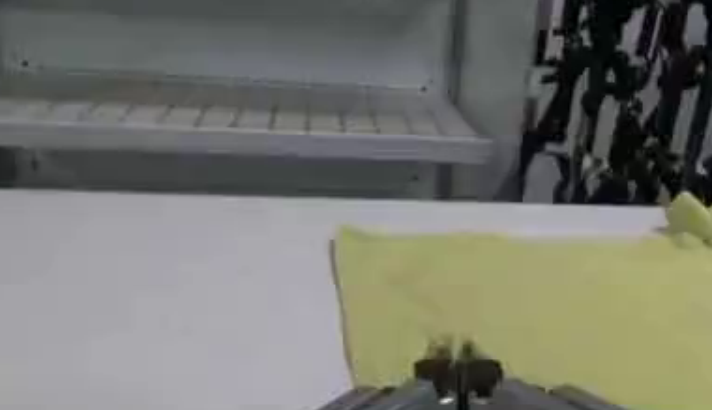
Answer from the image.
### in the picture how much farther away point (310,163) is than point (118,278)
~93.3 cm.

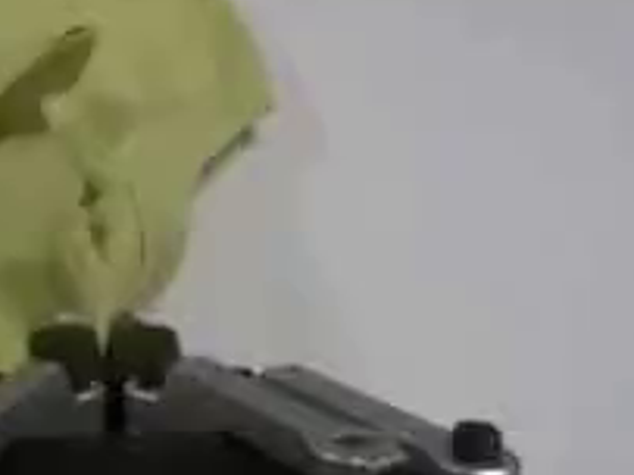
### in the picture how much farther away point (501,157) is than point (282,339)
~10.9 cm.

